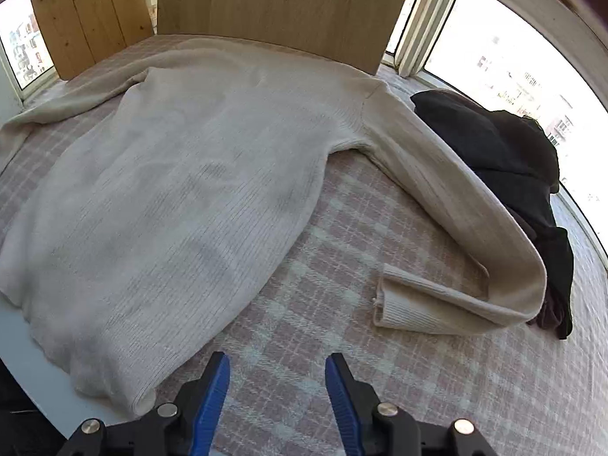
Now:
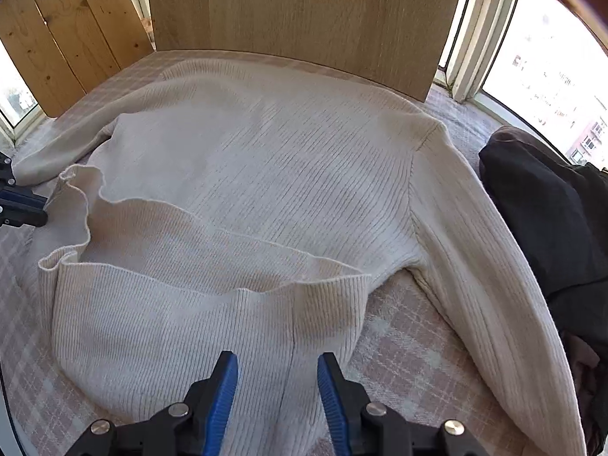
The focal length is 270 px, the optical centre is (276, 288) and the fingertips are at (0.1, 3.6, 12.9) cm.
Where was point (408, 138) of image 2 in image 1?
[360, 92]
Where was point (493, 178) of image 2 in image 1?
[422, 110]
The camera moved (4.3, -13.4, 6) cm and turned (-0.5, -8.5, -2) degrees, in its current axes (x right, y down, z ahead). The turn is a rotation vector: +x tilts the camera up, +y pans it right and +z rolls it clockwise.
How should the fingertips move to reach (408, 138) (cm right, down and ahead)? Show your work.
Same point in image 1: (360, 92)
Lens distortion: too large to triangulate
Depth ≈ 21.0 cm
Right of the camera ≈ 12.9 cm
Down from the camera ≈ -14.6 cm
From the fingertips = (right, down, depth) − fingertips = (12.9, -14.6, 21.0) − (0.1, 3.6, 12.9) = (12.8, -18.2, 8.1) cm
If I closed now, would that point be between the fingertips? no
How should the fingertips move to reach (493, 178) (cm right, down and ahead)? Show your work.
Same point in image 1: (422, 110)
Lens distortion: too large to triangulate
Depth ≈ 17.5 cm
Right of the camera ≈ 20.5 cm
Down from the camera ≈ -10.3 cm
From the fingertips = (right, down, depth) − fingertips = (20.5, -10.3, 17.5) − (0.1, 3.6, 12.9) = (20.4, -13.9, 4.6) cm
If I closed now, would that point be between the fingertips? no
